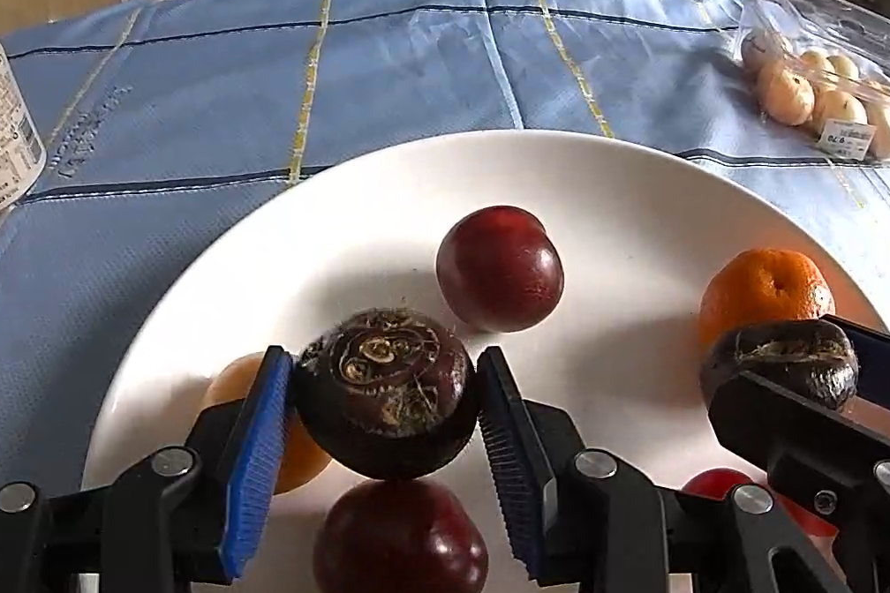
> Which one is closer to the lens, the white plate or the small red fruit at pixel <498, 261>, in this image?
The small red fruit sits closer.
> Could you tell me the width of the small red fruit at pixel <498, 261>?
My estimate is 3.6 centimeters.
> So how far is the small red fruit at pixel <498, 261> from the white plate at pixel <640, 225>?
Straight line: 7.8 centimeters.
